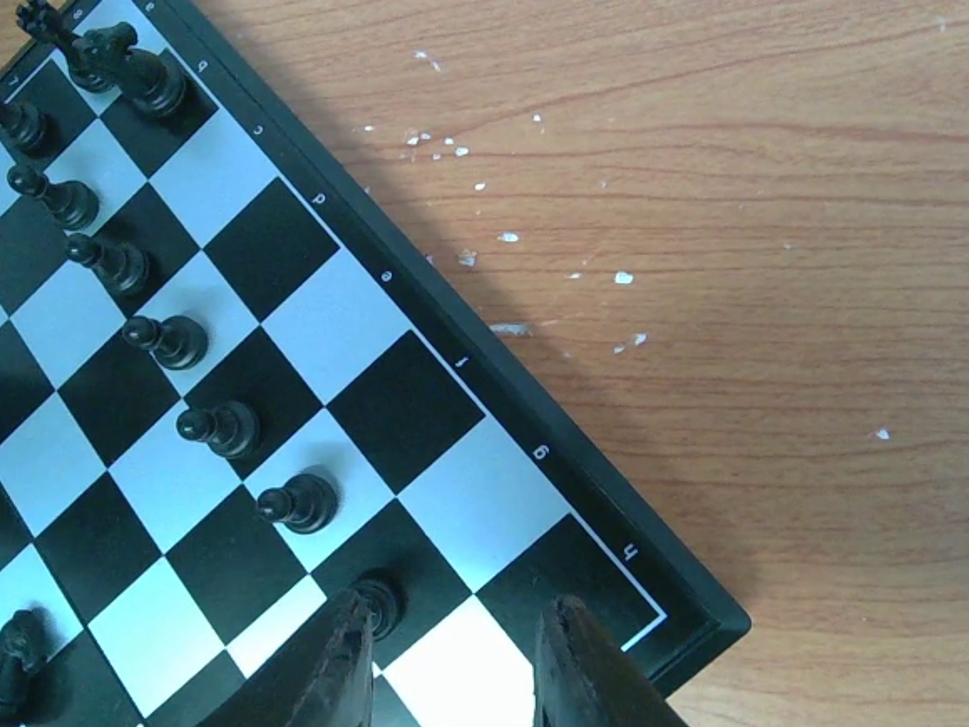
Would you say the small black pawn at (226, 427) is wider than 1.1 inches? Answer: No
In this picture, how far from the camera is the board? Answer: Approximately 7.6 inches.
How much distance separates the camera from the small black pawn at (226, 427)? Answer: I'd say 6.8 inches.
